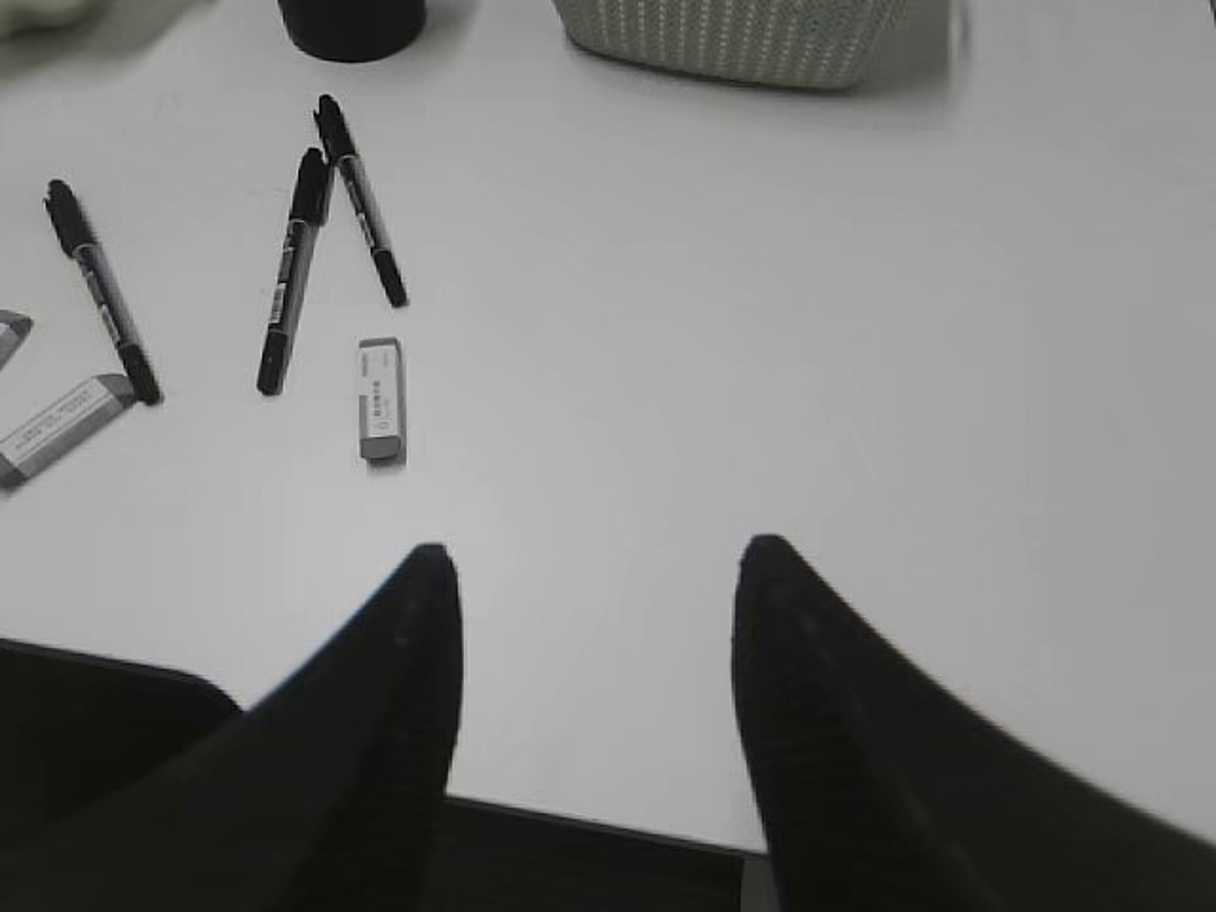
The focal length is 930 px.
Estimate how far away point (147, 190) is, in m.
0.431
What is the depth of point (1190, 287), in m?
0.416
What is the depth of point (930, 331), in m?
0.401
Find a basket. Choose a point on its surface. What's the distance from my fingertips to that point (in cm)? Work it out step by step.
Where the fingertips would meet: pixel (603, 616), depth ≈ 12.1 cm
Basket: pixel (732, 33), depth ≈ 45.0 cm
Forward = object depth - fingertip depth = 45.0 - 12.1 = 32.9 cm
Right of the fingertips ≈ 5.9 cm
Down from the fingertips ≈ -21.2 cm
Distance = √(forward² + right² + down²) = √(32.9² + 5.9² + (-21.2)²) = 39.6 cm
